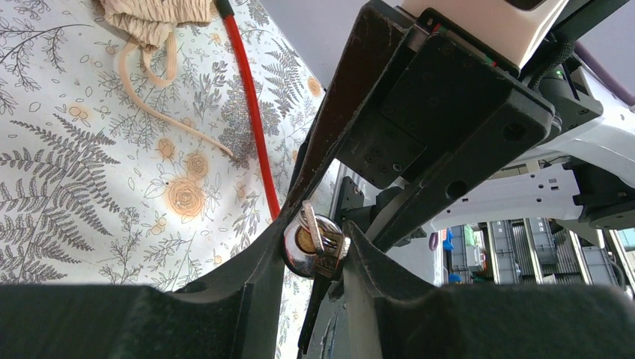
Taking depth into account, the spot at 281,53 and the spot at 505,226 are 410cm apart.
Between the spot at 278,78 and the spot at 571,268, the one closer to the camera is the spot at 278,78.
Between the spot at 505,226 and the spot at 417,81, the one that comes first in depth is the spot at 417,81.
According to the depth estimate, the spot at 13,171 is 23cm from the camera.
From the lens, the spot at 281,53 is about 56cm away.
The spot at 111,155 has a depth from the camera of 29cm.
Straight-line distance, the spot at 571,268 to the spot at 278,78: 399cm.
